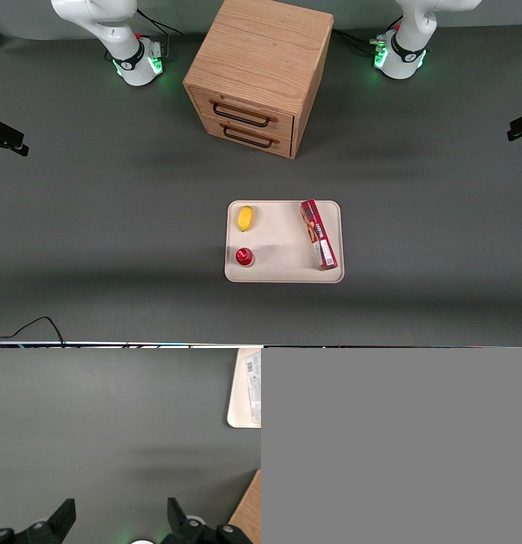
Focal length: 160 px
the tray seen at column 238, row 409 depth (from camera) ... 21 inches
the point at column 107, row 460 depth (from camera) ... 23 inches
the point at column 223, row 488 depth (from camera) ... 24 inches
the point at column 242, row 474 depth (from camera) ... 24 inches
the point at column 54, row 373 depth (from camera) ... 20 inches
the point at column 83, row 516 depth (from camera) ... 26 inches
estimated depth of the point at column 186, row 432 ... 22 inches
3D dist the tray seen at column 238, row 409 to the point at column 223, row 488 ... 12 inches
